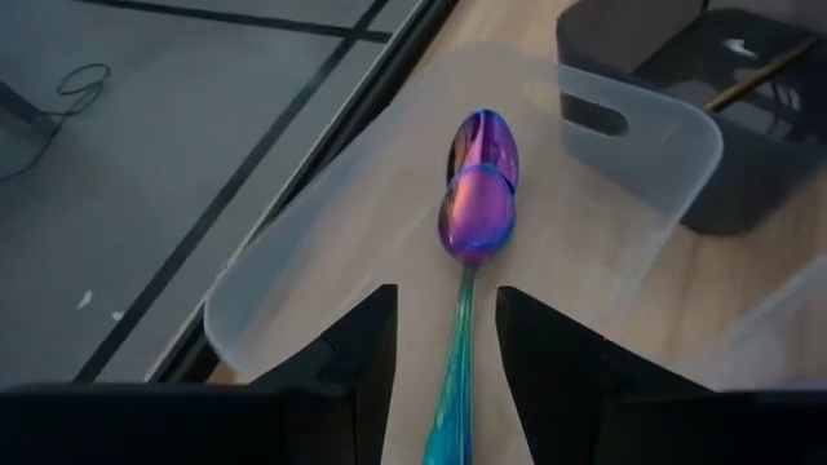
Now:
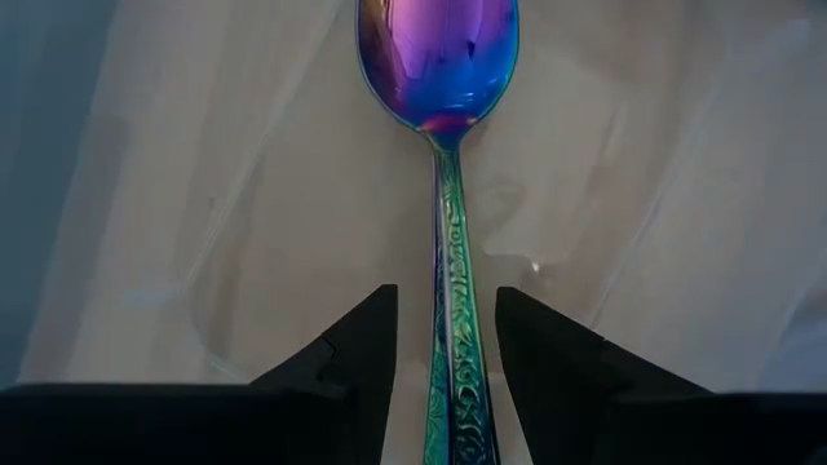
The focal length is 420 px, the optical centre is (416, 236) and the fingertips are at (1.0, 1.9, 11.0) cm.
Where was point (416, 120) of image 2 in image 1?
[455, 259]
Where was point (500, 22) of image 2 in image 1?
[502, 212]
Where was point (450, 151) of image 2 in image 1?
[471, 276]
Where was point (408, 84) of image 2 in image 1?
[456, 236]
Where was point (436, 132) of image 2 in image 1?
[464, 265]
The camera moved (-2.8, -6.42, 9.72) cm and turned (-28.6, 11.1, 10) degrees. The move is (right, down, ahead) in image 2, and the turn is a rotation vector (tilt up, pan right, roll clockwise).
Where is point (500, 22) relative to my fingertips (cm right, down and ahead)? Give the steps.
In image 1: (502, 212)
Lens distortion: small
With the camera's turn undone = (502, 212) rotated by (28.6, -11.1, -10) degrees = (399, -32)
Parallax in x = 399 - 500 = -101 px
Pixels from centre = 399 - 416 = -17 px
Depth = (focal length * move right - pixels from centre * move ahead) / parallax = (420 * (-2.8) - (-17) * 9.72) / (-101) = (-1176 - (-165.24)) / (-101) = -1010.76 / (-101) = 10.0 cm
Right of the camera = (x - centre x) * depth / focal length = (500 - 416) * 10.0 / 420 = 2.0 cm
Down from the camera = (y - centre y) * depth / focal length = (22 - 236) * 10.0 / 420 = -5.1 cm
Offset = (right, down, depth) - fingertips = (2.0, -5.1, 10.0) - (1.0, 1.9, 11.0) = (1.0, -7.0, -1.0) cm
Between the fingers? no
